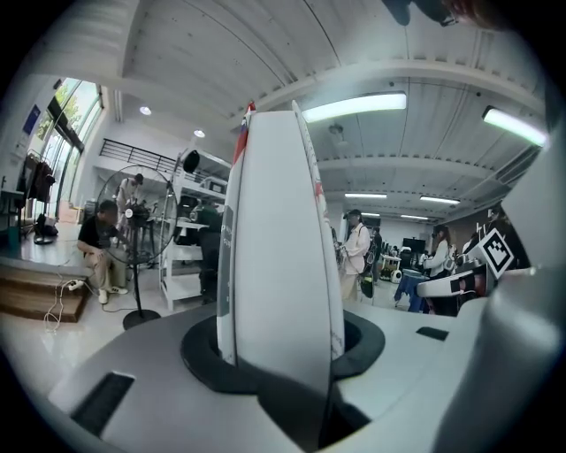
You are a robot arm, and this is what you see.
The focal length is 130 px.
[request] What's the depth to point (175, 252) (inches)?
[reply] approx. 54.9in
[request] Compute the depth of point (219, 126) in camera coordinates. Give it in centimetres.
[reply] approx. 189.8cm
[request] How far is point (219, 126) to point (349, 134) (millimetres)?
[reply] approx. 2274mm
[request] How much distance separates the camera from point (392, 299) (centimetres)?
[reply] approx. 220.6cm
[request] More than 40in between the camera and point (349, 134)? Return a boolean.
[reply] true
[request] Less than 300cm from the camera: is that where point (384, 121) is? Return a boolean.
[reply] true
